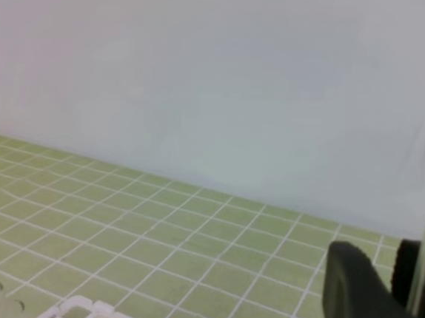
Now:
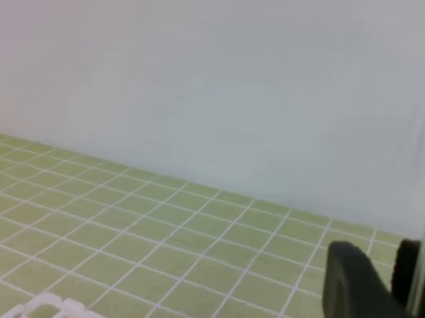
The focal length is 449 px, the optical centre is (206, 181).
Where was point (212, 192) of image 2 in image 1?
[225, 198]
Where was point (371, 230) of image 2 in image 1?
[379, 235]
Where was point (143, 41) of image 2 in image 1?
[158, 53]
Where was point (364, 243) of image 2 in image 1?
[372, 247]
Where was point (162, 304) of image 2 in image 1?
[181, 306]
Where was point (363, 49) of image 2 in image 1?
[370, 63]
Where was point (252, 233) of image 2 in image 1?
[264, 238]
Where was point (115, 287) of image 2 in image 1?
[136, 290]
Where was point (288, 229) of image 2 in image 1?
[298, 234]
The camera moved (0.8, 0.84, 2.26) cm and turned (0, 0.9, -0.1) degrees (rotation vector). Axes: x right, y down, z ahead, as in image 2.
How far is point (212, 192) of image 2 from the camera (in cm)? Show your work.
Same point in image 1: (225, 198)
Lens distortion: small
Without the rotation = (225, 198) rotated by (0, -0.9, 0.1) degrees = (218, 198)
Parallax in x = 218 - 212 = 6 px, too small to triangulate
Depth: about 56.9 cm
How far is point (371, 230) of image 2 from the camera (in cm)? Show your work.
Same point in image 1: (379, 235)
Lens distortion: small
Without the rotation = (379, 235) rotated by (0, -0.9, 0.1) degrees = (371, 235)
Parallax in y = 235 - 230 = 5 px, too small to triangulate
Depth: about 49.8 cm
